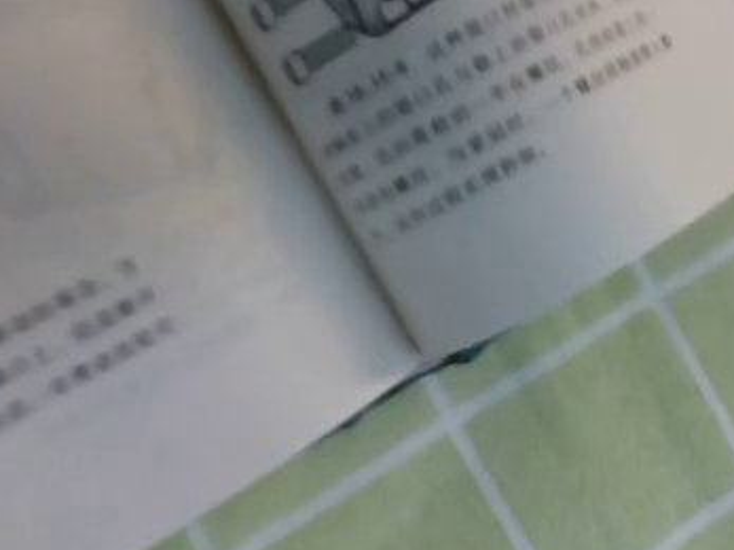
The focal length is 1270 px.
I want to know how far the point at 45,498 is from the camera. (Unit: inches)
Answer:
7.3 in.
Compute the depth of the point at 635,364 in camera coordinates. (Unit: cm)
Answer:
23.7 cm.
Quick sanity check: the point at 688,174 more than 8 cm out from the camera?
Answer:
Yes.
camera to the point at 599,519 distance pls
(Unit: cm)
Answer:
23.1 cm.
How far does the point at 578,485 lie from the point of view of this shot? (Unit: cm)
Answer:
23.1 cm.
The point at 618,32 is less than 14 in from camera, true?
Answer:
Yes.
